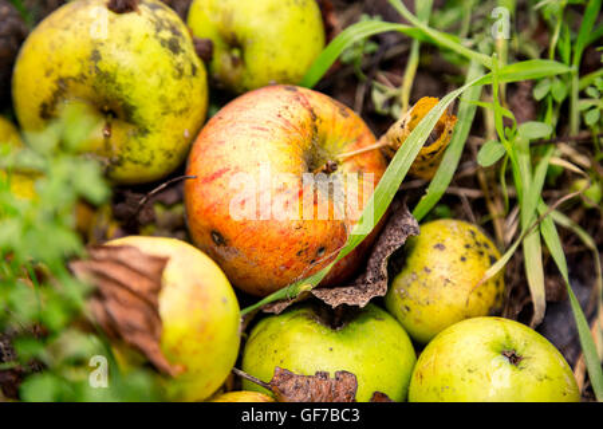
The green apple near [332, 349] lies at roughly 28.8 centimeters from the camera.
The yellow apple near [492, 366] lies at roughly 26.5 centimeters from the camera.
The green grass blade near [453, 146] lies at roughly 31.6 centimeters from the camera.
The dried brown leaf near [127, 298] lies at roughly 24.5 centimeters from the camera.
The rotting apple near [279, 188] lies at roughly 29.1 centimeters from the camera.
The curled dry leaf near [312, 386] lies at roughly 27.9 centimeters from the camera.
